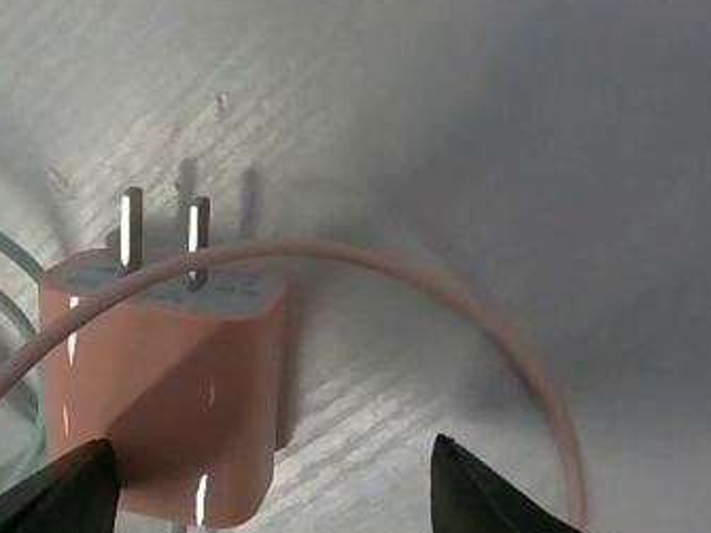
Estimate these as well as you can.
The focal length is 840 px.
[request] Taking depth into account, what's the distance between point 614,5 and point 172,168?
[reply] 7.9 cm.
[request] Depth reading at point 172,168?
[reply] 15.4 cm.
[request] What depth would a depth sensor at the camera report for point 440,213?
[reply] 14.8 cm.
[request] What's the depth to point 96,75?
[reply] 15.2 cm.
[request] How far is point 243,207 from me, looking through this camera?
[reply] 15.4 cm.
[request] Tell me how far into the scene point 614,5 sits, measured from the camera.
[reply] 13.5 cm.
